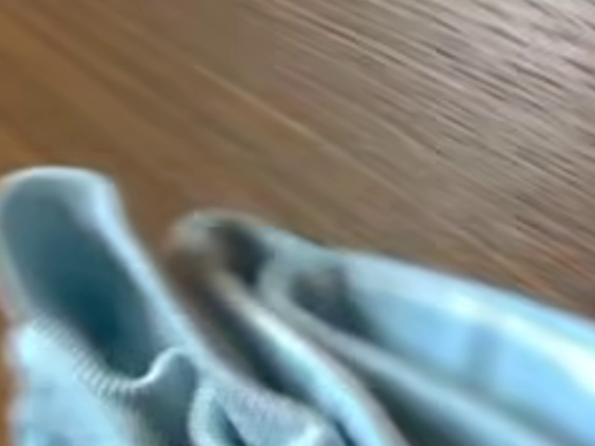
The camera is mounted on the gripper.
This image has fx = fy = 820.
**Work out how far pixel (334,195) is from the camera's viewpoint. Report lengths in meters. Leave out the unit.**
0.112

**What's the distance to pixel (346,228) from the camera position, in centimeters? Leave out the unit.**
11.0

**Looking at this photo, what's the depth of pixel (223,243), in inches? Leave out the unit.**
4.8

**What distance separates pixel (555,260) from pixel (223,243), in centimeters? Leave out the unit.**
4.8

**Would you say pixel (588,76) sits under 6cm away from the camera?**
No

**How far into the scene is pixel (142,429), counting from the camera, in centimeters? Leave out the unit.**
11.4

